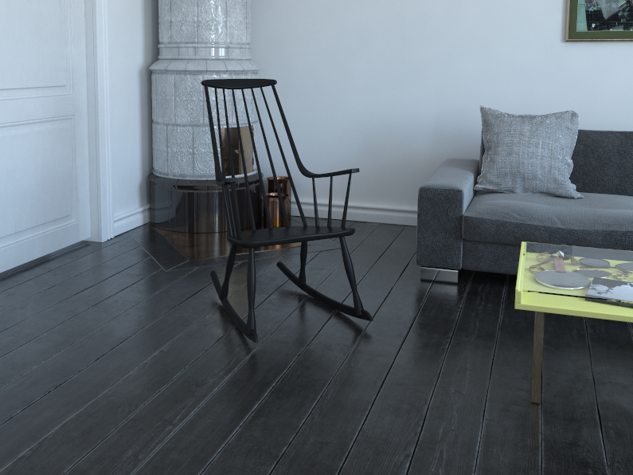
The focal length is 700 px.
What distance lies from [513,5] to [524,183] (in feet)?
4.00

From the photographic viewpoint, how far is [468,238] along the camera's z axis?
3.44m

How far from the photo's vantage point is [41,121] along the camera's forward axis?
3695 millimetres

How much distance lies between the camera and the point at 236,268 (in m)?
3.75

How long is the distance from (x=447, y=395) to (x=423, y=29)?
2.70 m

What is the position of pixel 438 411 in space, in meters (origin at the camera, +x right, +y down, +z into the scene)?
(0.39, 0.54, 2.34)

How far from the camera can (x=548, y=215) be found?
3.39 meters

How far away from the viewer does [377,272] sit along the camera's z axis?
12.2 feet

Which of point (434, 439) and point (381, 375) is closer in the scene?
point (434, 439)

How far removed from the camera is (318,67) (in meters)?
4.66

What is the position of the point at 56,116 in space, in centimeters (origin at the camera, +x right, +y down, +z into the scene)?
(-144, -66, 380)

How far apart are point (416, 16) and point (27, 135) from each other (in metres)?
2.46

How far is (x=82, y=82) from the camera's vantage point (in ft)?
13.1

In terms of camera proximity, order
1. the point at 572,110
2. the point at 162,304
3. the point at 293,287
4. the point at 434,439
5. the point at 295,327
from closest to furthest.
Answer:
the point at 434,439 → the point at 295,327 → the point at 162,304 → the point at 293,287 → the point at 572,110

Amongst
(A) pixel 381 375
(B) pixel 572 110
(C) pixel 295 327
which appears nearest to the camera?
(A) pixel 381 375

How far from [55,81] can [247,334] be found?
1.94 metres

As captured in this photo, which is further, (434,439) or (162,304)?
(162,304)

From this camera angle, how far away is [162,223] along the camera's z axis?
4.53 meters

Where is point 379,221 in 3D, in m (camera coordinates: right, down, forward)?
(0.42, -0.11, 4.77)

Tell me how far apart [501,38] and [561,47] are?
0.36 m

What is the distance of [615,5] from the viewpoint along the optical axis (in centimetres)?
402

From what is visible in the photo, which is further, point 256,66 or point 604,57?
point 256,66

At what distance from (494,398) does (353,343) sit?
63cm
